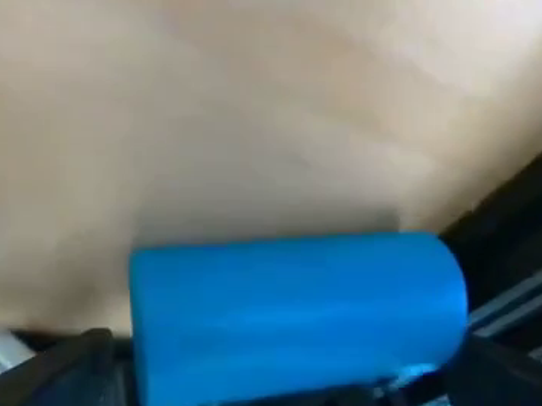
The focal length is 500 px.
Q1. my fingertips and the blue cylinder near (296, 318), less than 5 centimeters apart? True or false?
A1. true

